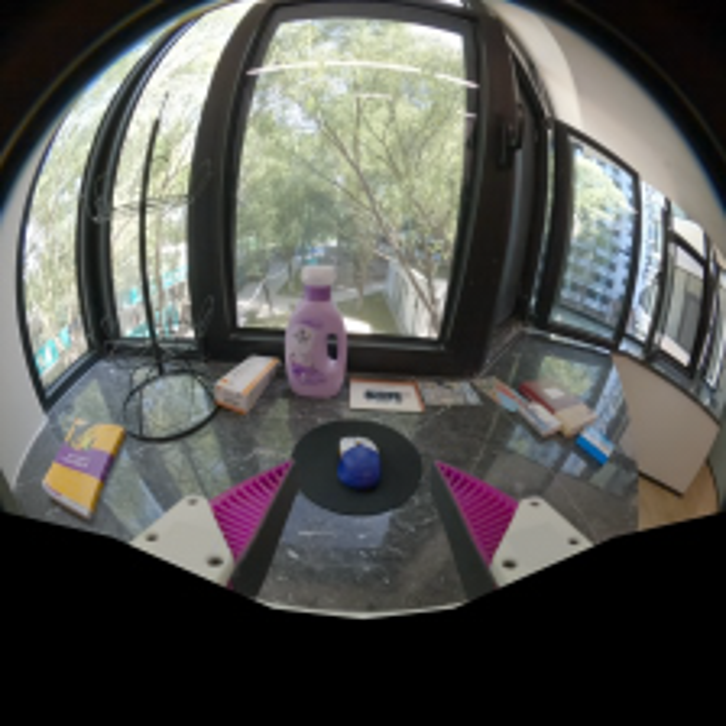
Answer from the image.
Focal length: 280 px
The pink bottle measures one hundred sixteen millimetres across.
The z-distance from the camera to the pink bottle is five hundred twenty-seven millimetres.
